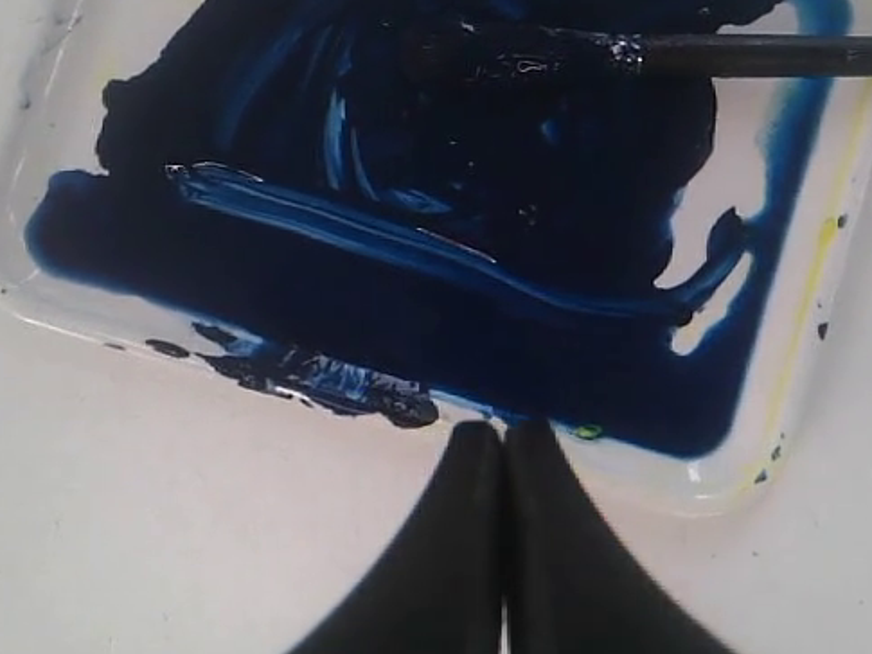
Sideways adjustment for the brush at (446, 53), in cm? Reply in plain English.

The left/right displacement of the brush at (446, 53) relative to the tool tip is 1.6 centimeters left.

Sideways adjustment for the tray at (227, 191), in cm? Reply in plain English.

The left/right displacement of the tray at (227, 191) relative to the tool tip is 8.5 centimeters left.

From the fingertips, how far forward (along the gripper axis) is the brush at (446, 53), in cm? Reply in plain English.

Depth-wise, along the approach, the brush at (446, 53) lies in front of the fingers by 18.8 centimeters.

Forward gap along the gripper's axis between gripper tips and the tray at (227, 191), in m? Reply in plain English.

Looking down the gripper's axis, the fingertips are behind the tray at (227, 191) by 0.170 meters.

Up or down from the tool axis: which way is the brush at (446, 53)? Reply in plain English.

To aim directly at the brush at (446, 53), the end effector must shift, in its own frame, up.

